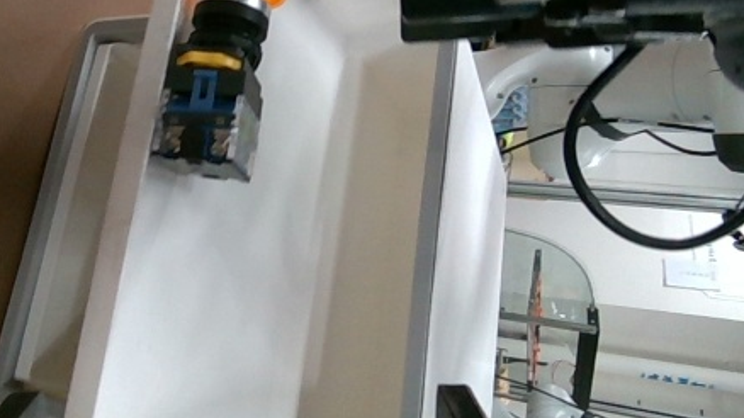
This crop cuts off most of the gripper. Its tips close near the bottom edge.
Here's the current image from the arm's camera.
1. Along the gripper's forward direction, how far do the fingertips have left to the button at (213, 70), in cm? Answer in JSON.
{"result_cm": 10.4}
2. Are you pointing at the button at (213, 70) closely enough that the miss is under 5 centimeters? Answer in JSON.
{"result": false}
